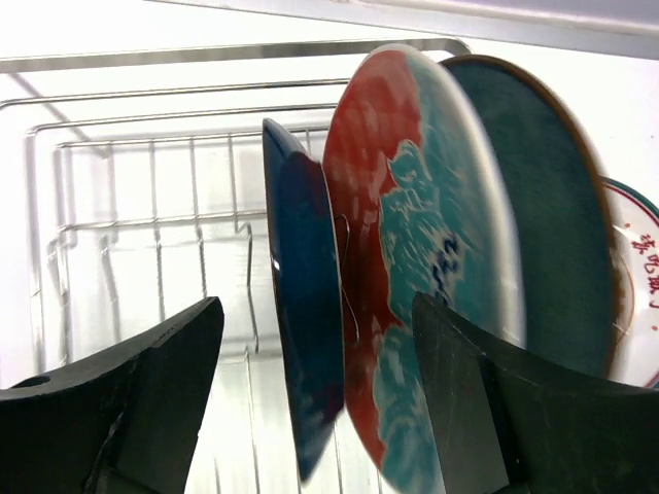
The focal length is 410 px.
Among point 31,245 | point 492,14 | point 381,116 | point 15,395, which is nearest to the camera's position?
point 15,395

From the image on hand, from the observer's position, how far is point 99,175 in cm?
32.5

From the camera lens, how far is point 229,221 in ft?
1.081

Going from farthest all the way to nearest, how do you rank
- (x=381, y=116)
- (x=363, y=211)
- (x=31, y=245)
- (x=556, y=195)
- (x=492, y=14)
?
(x=492, y=14) → (x=31, y=245) → (x=363, y=211) → (x=381, y=116) → (x=556, y=195)

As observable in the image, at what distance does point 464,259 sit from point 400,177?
6.8 centimetres

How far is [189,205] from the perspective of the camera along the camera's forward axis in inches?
12.91

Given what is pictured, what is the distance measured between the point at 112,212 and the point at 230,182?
0.096m

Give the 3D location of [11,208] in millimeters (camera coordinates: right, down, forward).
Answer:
(-253, -33, 319)

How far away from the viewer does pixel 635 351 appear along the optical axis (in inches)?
13.60

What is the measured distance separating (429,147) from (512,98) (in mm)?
36

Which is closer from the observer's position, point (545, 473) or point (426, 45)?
point (545, 473)

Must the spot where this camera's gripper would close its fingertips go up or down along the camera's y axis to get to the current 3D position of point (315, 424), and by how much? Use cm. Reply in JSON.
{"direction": "down", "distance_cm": 7.1}

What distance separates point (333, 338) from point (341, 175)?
11.2 cm

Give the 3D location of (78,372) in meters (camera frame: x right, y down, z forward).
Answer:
(-0.050, 0.024, 0.080)

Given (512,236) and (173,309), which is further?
(173,309)

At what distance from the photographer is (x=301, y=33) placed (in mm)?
345

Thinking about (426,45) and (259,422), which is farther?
(259,422)

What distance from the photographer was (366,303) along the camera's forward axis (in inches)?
9.93

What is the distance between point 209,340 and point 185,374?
0.069 feet

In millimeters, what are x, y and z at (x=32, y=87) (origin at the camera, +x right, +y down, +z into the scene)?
(-236, -128, 317)

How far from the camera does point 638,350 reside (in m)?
0.346

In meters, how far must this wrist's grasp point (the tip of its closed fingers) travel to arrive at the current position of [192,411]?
0.055

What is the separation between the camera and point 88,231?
322 mm

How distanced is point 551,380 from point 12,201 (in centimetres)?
38.8

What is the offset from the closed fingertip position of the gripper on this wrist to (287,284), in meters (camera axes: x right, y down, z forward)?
(-0.014, -0.004, 0.027)

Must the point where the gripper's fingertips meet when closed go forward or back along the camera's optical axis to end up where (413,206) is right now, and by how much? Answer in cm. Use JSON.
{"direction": "forward", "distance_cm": 4.8}

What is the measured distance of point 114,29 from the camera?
335mm
